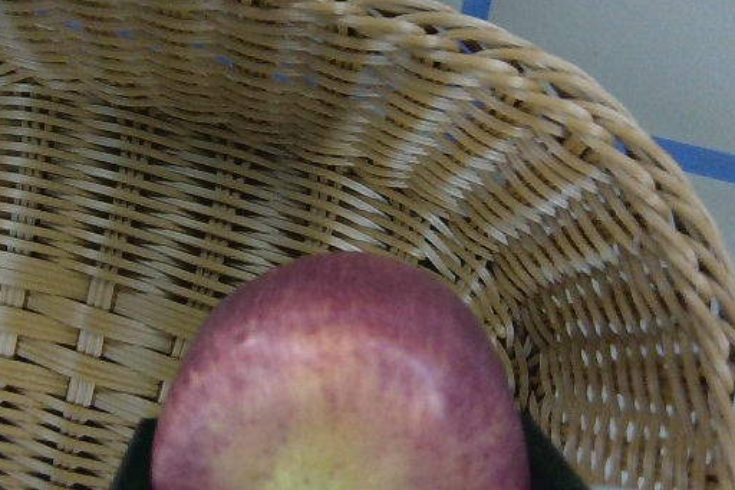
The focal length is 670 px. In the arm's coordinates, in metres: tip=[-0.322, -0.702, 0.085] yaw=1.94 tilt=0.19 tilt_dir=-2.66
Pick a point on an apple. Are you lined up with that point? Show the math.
Apple: at (342, 414)
Where the gripper would land: (332, 443)
Error right in the picture ≈ 0.000 m
Error up in the picture ≈ 0.015 m
Picture right, in the arm's axes = (cos(yaw), sin(yaw)) = (cos(1.94), sin(1.94)) = (-0.361, 0.933)
Picture up, in the arm's axes = (-sin(yaw), cos(yaw)) = (-0.933, -0.361)
Move = error right * picture right + error up * picture up = 0.000 * (-0.361, 0.933) + 0.015 * (-0.933, -0.361) = (-0.014, -0.005) m
Target = tip + move = (-0.322, -0.702) + (-0.014, -0.005) = (-0.336, -0.707) m
Distance to move = sqrt((-0.014)^2 + (-0.005)^2) = 0.015 m
Lined up (within 0.02 m)? 0.015 < 0.02, so yes
